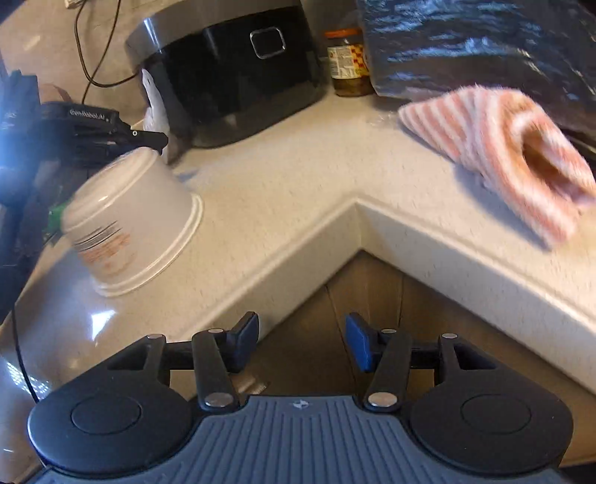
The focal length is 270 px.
[request] camera to the surface at <227, 292> distance pls
Report lengths in cm. Roughly is fine. Don't use digits.
[reply] Eighteen centimetres
[request] From the camera, how far is the surface at <305, 255> (cm)? Roughly is fine. Don't use digits.
[reply] Nineteen centimetres
[request] How much farther off is the surface at <247, 226> than the surface at <156, 376> (cm)? Roughly is fine. Don't use digits.
[reply] Sixteen centimetres
